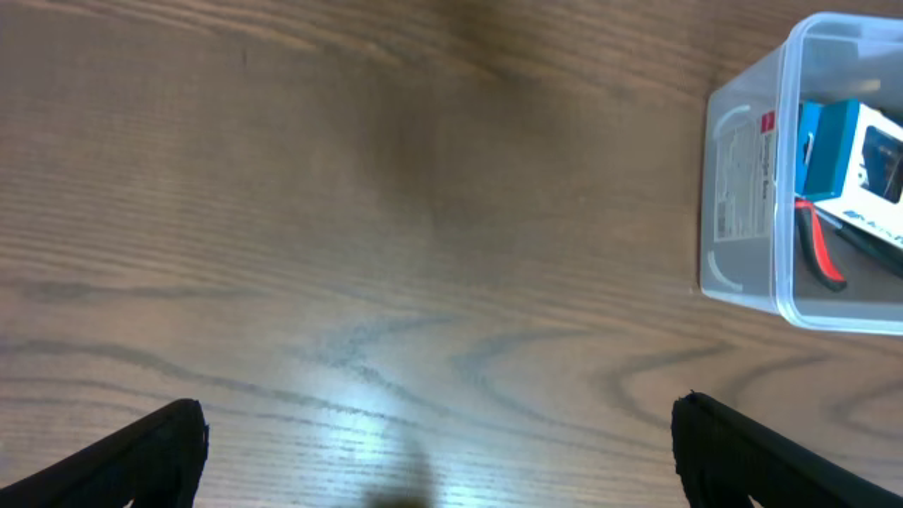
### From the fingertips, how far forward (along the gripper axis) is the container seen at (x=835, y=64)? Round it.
27 cm

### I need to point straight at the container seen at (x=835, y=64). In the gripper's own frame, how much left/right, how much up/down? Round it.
right: 26 cm, up: 5 cm

